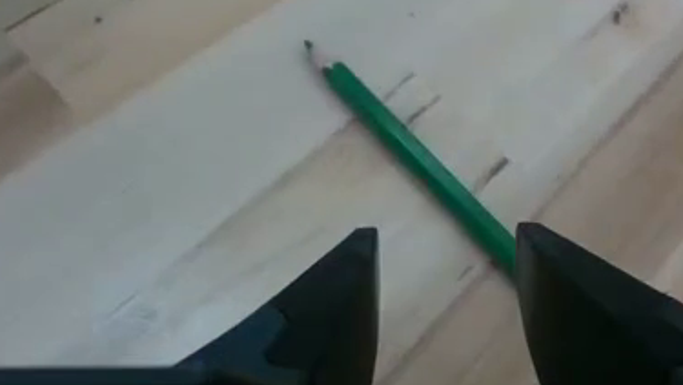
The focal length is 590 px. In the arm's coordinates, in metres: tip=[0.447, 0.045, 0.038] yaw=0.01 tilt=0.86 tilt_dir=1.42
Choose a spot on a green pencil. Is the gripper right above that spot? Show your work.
Green pencil: at (476, 218)
Where the gripper would land: (398, 305)
Gap right in the picture ≈ 0.020 m
Gap up in the picture ≈ 0.023 m
Picture right, in the arm's axes = (cos(yaw), sin(yaw)) = (cos(0.01), sin(0.01)) = (1.000, 0.010)
Picture up, in the arm's axes = (-sin(yaw), cos(yaw)) = (-0.010, 1.000)
Move = gap right × picture right + gap up × picture up = 0.020 × (1.000, 0.010) + 0.023 × (-0.010, 1.000) = (0.020, 0.023) m
Goal = tip + move = (0.447, 0.045) + (0.020, 0.023) = (0.467, 0.068) m
Length of the move = √(0.020² + 0.023²) = 0.030 m
Lined up (within 0.02 m)? 0.030 ≥ 0.02, so no
